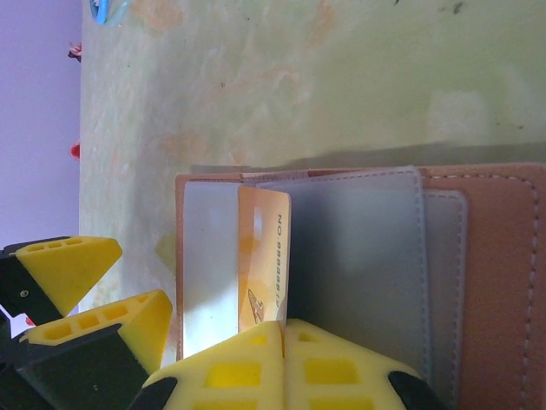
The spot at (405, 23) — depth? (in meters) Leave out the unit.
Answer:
0.082
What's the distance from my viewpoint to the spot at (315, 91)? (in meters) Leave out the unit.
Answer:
0.107
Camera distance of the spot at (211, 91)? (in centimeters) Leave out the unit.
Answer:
16.6
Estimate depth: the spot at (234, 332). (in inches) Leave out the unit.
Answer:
5.2
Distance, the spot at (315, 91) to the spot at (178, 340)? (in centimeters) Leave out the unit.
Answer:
15.9
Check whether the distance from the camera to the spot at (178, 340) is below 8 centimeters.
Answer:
no
